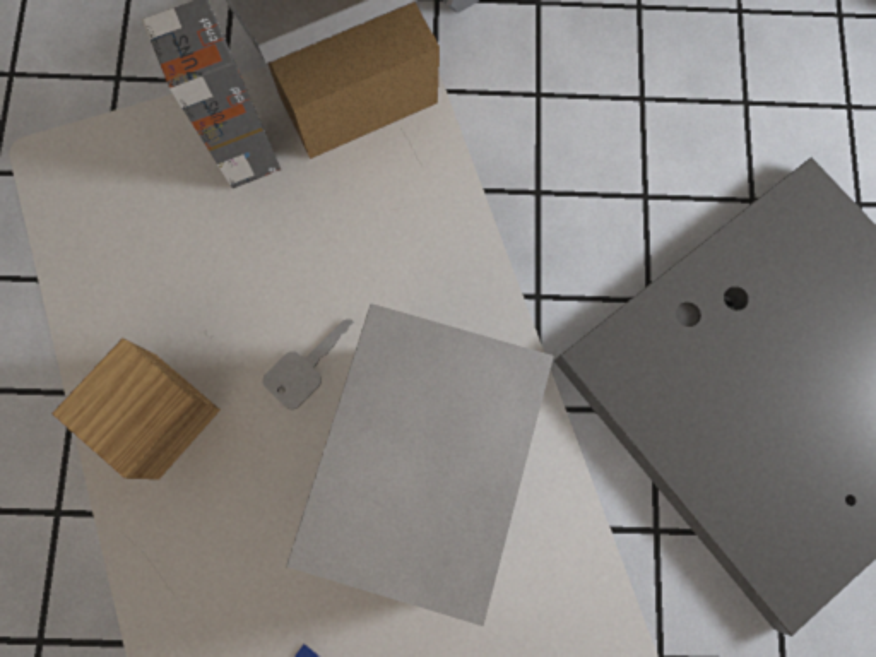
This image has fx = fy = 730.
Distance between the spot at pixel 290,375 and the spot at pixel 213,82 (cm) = 14 centimeters
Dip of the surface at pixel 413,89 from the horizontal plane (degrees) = 90°
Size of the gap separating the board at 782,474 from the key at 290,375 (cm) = 10 centimeters
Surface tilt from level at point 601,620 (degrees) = 0°
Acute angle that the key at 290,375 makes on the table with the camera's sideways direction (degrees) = 47°
